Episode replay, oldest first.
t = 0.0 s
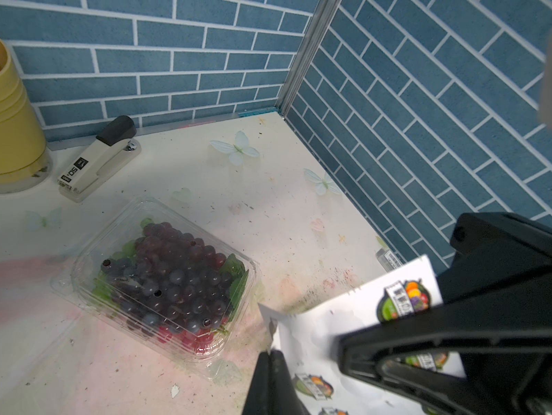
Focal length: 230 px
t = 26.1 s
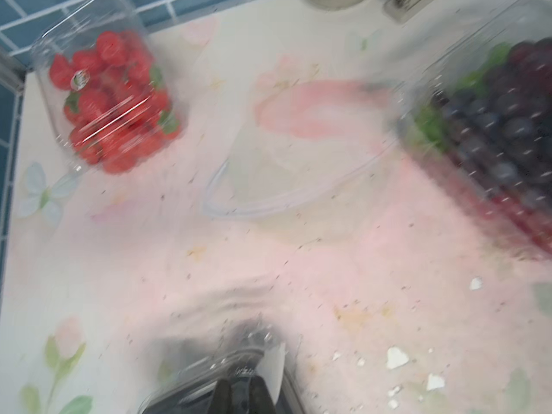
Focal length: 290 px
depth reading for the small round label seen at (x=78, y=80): 0.34 meters
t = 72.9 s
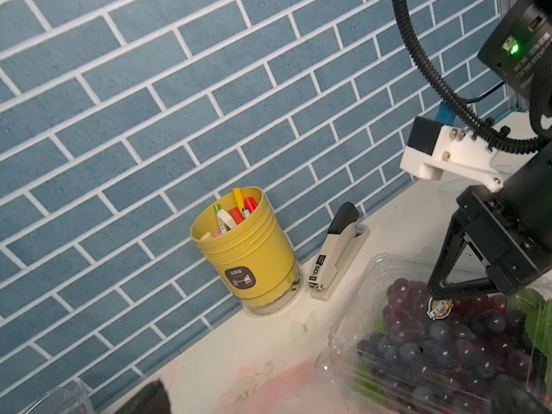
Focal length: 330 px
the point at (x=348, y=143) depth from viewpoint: 0.57 meters
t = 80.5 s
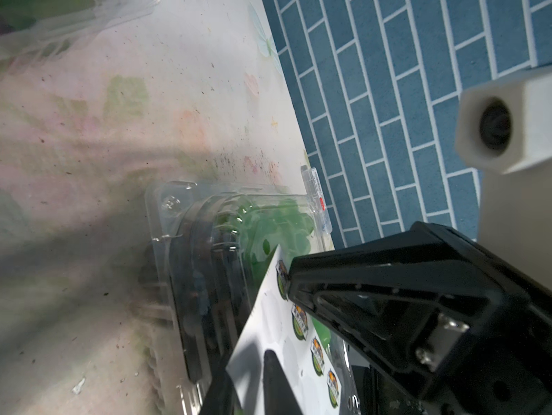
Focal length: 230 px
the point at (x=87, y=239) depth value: 0.12 meters
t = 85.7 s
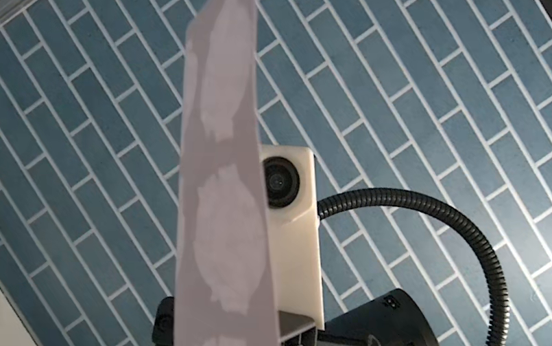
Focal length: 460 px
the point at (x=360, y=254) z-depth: 0.68 meters
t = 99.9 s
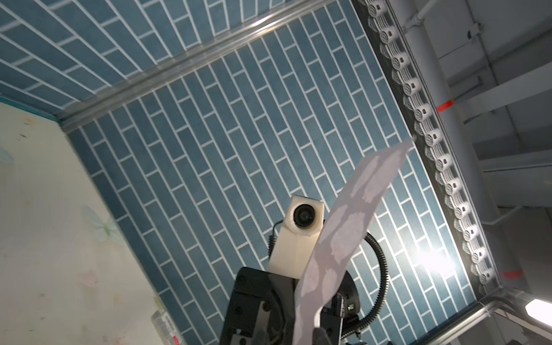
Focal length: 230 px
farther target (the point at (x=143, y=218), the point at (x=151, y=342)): the point at (x=143, y=218)
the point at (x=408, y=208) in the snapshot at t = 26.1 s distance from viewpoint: 0.33 meters
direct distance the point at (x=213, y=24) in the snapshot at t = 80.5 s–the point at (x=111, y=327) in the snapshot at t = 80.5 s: 0.33 meters
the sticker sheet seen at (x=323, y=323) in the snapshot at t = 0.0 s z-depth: 0.09 meters
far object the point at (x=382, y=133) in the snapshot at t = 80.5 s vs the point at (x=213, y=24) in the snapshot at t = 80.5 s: the point at (x=382, y=133) in the snapshot at t = 80.5 s
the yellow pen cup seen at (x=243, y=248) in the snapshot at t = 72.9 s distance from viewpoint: 0.45 meters
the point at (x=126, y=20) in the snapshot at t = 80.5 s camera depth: 0.18 meters
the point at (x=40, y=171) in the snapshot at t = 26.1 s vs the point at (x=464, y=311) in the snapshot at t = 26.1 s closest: the point at (x=464, y=311) in the snapshot at t = 26.1 s
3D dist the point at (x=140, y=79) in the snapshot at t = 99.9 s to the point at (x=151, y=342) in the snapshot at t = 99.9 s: 0.58 meters
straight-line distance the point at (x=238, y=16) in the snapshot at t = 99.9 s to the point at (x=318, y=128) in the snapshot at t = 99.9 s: 0.33 meters
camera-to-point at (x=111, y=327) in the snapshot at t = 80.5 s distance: 0.13 meters
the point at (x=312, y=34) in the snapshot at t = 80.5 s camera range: 0.50 meters
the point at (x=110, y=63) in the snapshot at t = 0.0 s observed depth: 0.37 meters
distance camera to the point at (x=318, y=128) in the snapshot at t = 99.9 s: 0.70 meters
